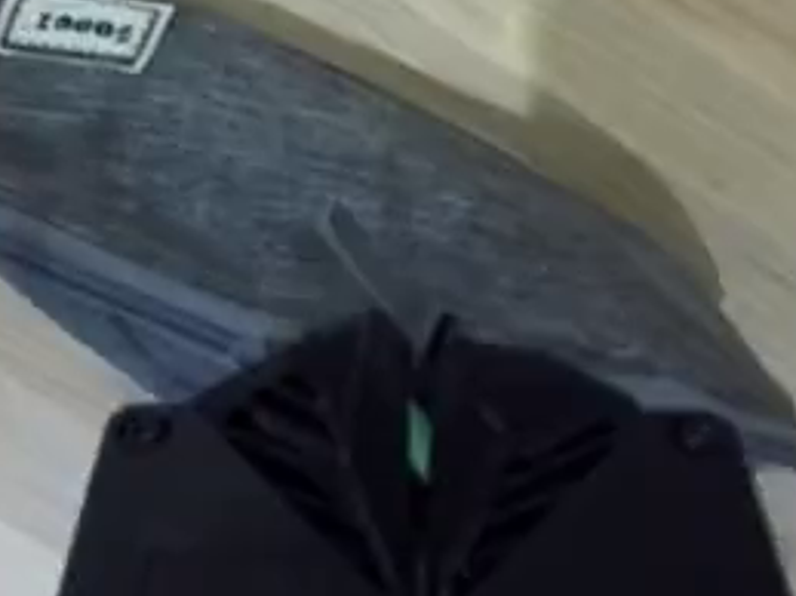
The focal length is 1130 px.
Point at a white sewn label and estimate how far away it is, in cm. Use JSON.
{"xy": [63, 23], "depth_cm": 24.7}
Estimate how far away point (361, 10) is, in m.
0.279
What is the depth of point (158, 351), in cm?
23.2
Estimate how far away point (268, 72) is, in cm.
24.3
